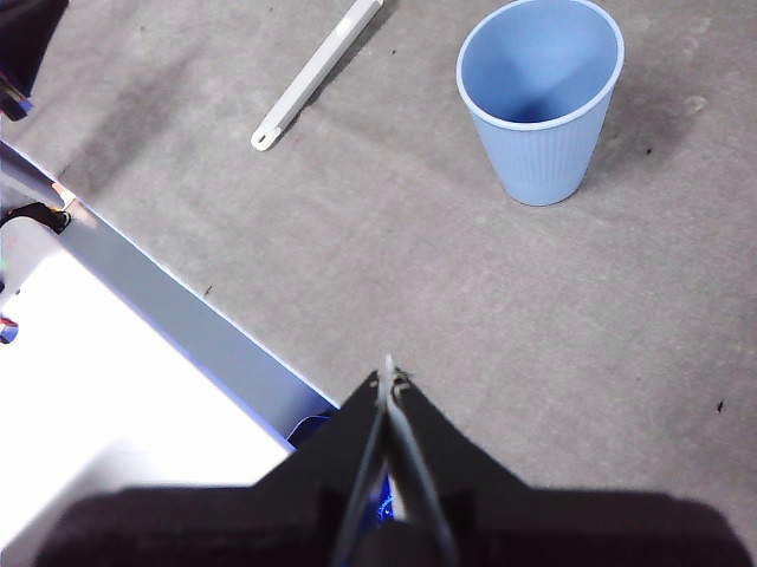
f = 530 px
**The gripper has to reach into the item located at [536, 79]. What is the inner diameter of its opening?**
approximately 0.071 m

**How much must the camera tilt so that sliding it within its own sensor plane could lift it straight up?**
approximately 64 deg

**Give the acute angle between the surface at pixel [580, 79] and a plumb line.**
approximately 8 deg

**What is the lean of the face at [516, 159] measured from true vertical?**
approximately 9 deg

